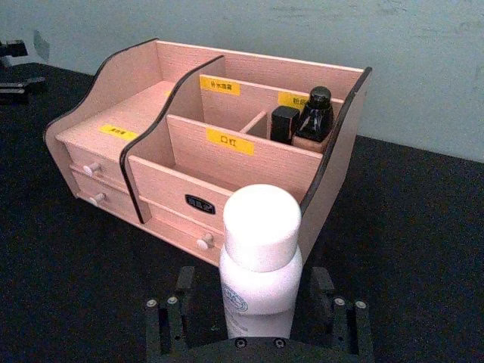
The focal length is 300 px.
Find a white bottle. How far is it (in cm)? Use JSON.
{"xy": [261, 260], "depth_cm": 13.0}
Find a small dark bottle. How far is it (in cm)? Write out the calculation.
Position in the image: (314, 125)
Opposite edges: (310, 139), (327, 88)
Size in the image = √((327 - 310)² + (139 - 88)²) = 54 px
Actual size ≈ 4.2 cm
Distance from the camera = focal length · actual size / size in the image = 300 · 4.2 / 54 = 23.3 cm
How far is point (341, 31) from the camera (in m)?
0.388
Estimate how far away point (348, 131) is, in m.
0.267
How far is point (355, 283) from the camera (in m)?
0.263
